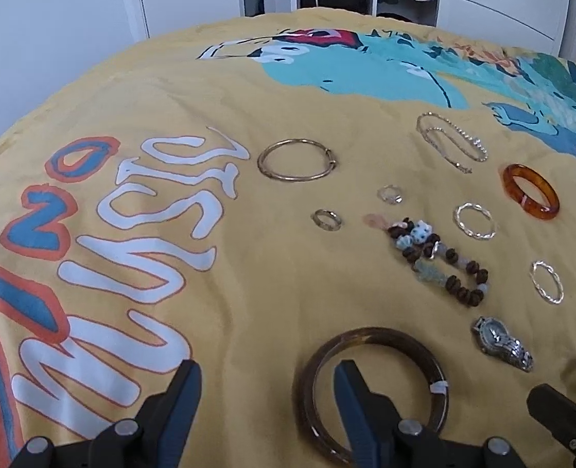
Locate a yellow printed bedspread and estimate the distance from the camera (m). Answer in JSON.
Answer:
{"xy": [222, 329], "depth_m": 0.154}

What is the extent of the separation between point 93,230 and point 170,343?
0.386 feet

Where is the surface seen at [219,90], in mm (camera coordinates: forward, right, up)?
(378, -85, 191)

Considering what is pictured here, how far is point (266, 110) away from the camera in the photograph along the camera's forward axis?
0.338 m

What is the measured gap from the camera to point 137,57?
2.018 ft

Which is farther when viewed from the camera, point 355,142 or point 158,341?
point 355,142

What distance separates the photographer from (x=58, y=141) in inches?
12.99

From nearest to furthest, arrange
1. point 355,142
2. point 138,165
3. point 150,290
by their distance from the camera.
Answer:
1. point 150,290
2. point 138,165
3. point 355,142

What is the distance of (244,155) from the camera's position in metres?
0.277

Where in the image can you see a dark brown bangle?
[306, 393]

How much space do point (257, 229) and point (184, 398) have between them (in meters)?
0.135

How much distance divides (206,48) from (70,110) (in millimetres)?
322

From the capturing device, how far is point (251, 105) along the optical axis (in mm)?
347

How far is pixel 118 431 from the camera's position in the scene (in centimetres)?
6.2

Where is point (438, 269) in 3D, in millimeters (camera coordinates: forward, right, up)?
(195, 101, -21)

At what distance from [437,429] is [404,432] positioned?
0.240 feet

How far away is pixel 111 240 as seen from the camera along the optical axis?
196 mm

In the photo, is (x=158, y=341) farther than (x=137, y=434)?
Yes

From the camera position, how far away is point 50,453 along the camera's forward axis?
4.9 cm
